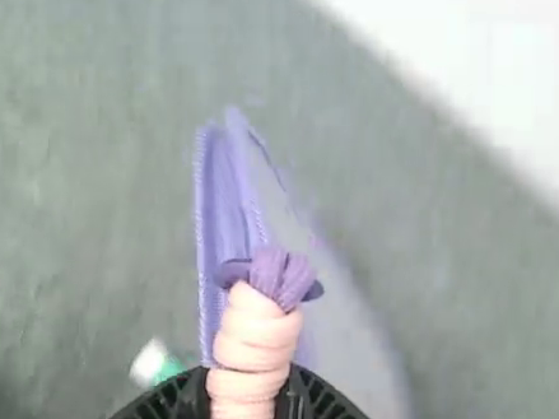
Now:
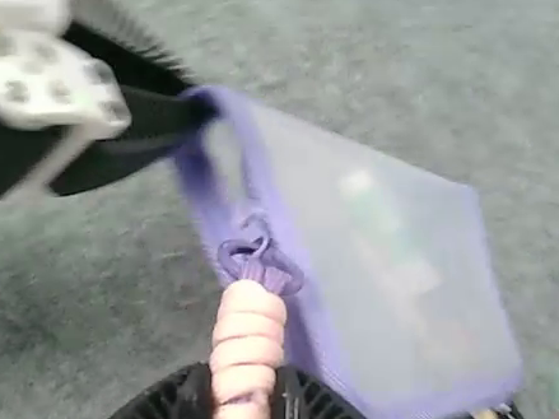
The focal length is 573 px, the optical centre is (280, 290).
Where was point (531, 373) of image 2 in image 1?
out of view
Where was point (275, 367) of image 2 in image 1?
moved
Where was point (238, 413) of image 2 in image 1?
moved
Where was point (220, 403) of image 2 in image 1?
moved
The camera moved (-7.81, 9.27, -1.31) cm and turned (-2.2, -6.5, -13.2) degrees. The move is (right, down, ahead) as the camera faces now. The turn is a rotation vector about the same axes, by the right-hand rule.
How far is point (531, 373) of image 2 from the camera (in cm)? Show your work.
Match in image 1: out of view, so can't triangulate
Estimated depth ≈ 34.0 cm
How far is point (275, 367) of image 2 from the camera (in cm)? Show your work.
Match in image 1: it moved, so can't triangulate
Estimated depth ≈ 13.6 cm
